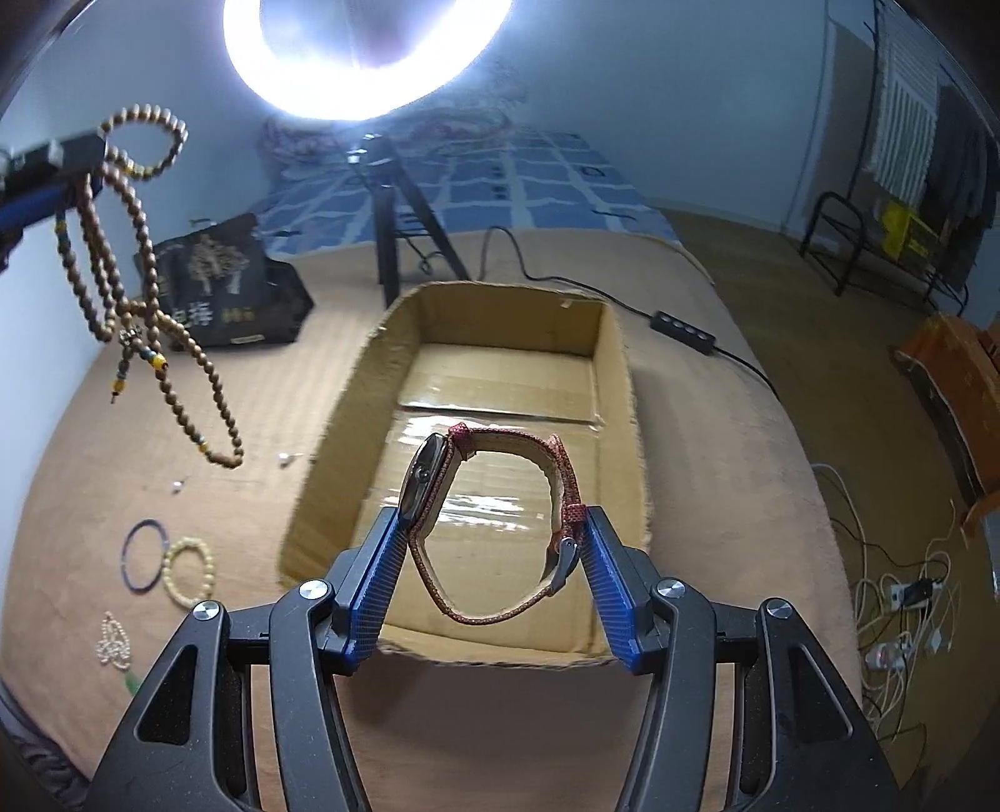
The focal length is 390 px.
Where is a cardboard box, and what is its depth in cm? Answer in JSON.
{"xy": [532, 359], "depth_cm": 32.5}
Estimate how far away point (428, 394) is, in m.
0.30
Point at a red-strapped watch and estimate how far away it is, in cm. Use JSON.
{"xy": [439, 458], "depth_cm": 11.6}
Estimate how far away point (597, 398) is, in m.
0.29
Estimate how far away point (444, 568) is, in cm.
21.5
